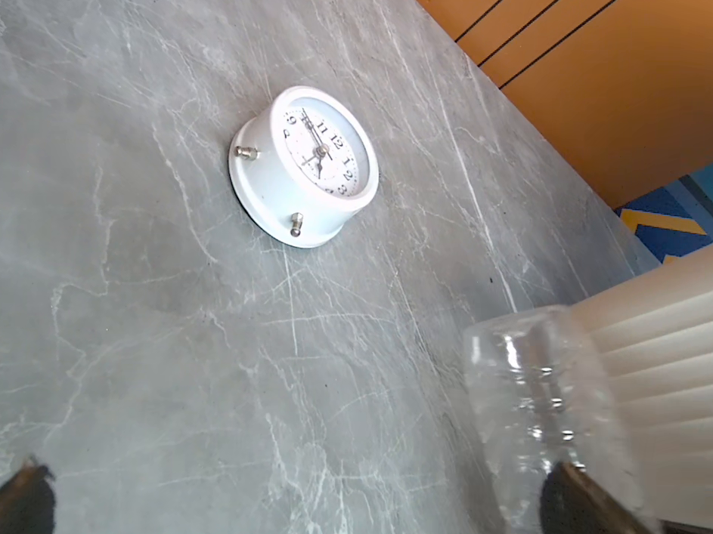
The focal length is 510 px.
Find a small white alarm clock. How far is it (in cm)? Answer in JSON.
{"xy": [299, 161], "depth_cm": 29.5}
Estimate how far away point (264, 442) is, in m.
0.25
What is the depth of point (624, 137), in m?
0.56
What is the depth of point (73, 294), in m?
0.23
